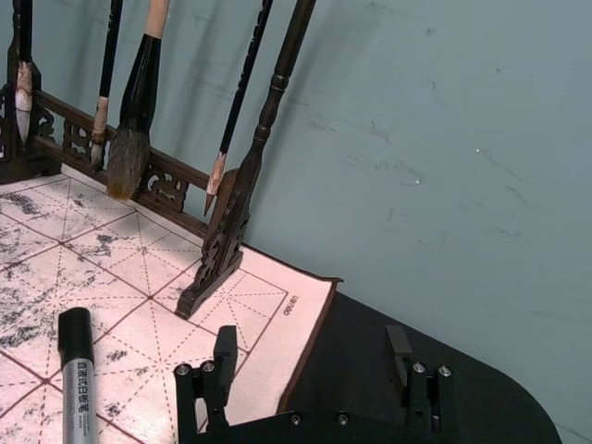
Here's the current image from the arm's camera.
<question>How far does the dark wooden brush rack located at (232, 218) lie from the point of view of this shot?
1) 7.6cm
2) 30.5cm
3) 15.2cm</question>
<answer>2) 30.5cm</answer>
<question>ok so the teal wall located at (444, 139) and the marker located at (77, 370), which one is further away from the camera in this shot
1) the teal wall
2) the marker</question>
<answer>1) the teal wall</answer>
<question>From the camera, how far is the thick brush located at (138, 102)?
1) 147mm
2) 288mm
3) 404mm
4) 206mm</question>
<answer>2) 288mm</answer>
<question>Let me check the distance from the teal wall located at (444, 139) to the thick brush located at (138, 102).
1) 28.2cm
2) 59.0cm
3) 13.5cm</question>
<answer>1) 28.2cm</answer>
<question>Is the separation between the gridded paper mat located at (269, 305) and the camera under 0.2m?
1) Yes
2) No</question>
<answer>2) No</answer>
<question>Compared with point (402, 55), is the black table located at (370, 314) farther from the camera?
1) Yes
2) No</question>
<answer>1) Yes</answer>
